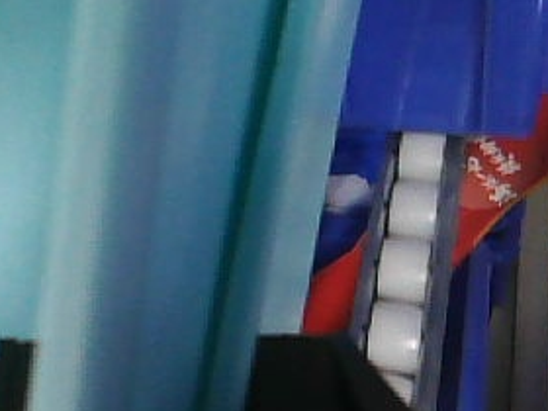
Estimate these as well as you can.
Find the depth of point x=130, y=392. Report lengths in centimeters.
approximately 8.2 centimetres
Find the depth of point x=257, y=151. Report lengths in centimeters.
approximately 10.3 centimetres
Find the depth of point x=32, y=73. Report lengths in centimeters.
approximately 19.5 centimetres
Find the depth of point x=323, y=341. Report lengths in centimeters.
approximately 11.1 centimetres
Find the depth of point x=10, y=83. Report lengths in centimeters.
approximately 19.3 centimetres
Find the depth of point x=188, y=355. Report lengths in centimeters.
approximately 9.3 centimetres
